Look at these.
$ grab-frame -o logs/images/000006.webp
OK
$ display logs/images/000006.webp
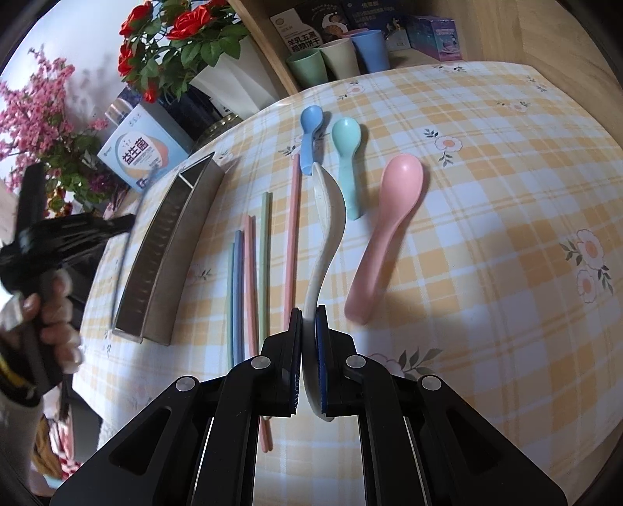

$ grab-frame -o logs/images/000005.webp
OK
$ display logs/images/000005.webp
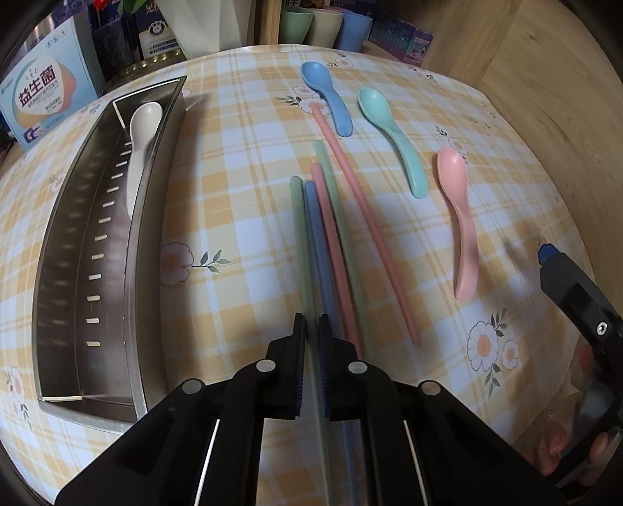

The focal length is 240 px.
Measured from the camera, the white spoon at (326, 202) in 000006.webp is 13 cm away.
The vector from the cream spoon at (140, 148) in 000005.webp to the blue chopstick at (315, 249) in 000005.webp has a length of 17 cm.
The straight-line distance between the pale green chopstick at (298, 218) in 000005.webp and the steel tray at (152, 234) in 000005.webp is 10 cm.
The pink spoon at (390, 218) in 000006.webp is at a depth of 18 cm.
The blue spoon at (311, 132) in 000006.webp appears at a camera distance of 27 cm.
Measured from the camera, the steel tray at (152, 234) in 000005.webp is 12 cm away.
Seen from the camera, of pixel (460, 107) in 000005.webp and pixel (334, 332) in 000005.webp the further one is pixel (460, 107) in 000005.webp.
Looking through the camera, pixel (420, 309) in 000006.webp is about 14 cm away.
